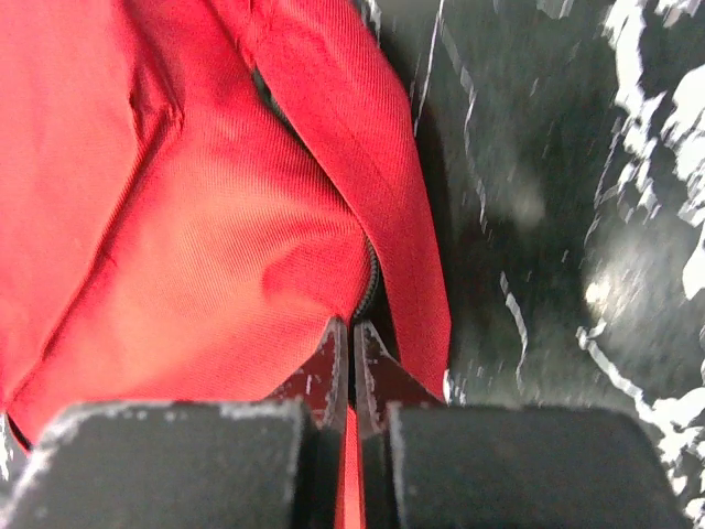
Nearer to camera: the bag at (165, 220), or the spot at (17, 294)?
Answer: The bag at (165, 220)
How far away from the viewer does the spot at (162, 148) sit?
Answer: ~0.218 m
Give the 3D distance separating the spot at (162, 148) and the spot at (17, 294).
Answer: ~0.153 m
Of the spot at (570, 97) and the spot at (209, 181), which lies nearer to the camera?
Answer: The spot at (570, 97)
